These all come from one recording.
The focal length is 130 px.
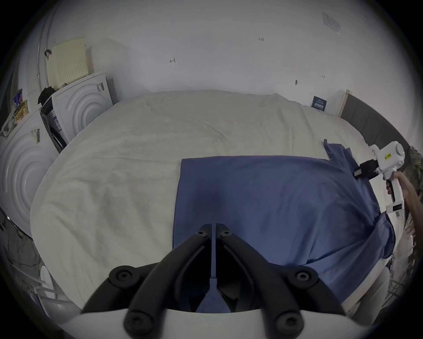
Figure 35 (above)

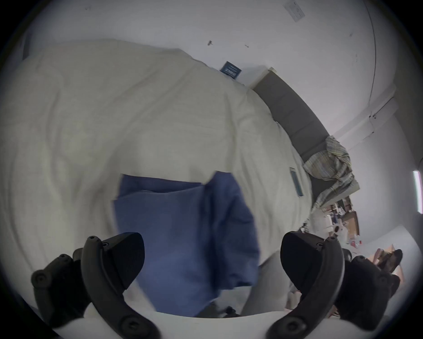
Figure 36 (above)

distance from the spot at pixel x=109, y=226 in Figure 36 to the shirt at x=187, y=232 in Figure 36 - 12.5 centimeters
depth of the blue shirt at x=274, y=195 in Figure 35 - 20.6 centimeters
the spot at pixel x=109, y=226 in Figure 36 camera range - 13.4 centimeters
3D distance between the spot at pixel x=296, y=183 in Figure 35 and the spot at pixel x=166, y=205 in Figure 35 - 25.7 centimeters
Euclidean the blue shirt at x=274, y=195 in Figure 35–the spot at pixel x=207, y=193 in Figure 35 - 12.1 centimeters
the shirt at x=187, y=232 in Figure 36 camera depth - 19.5 centimeters
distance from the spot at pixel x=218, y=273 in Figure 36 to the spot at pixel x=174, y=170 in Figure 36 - 22.2 centimeters
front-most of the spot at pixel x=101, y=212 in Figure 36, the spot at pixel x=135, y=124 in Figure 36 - the spot at pixel x=101, y=212 in Figure 36
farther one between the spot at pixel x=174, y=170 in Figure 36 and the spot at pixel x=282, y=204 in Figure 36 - the spot at pixel x=282, y=204 in Figure 36
